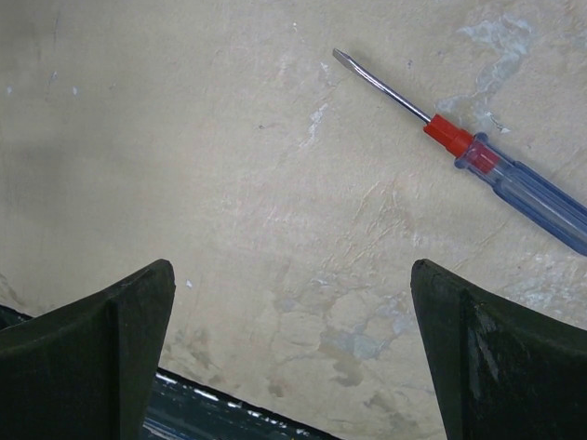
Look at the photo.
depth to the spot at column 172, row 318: 33.2 cm
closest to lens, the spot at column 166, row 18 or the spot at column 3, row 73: the spot at column 166, row 18
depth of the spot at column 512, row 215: 21.1 cm
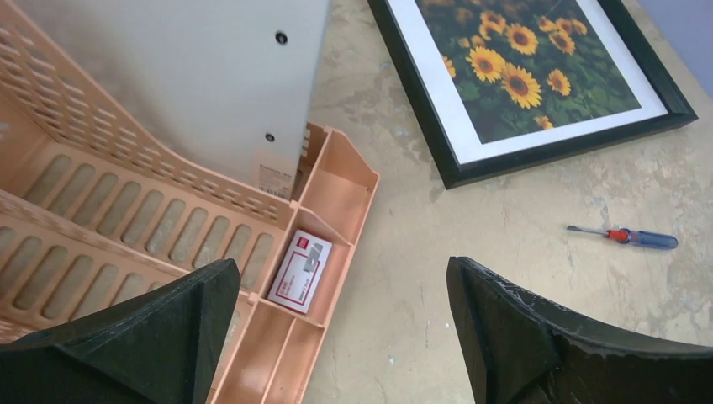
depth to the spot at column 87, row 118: 28.7 cm
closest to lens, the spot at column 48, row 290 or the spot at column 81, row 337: the spot at column 81, row 337
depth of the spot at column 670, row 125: 54.6 cm
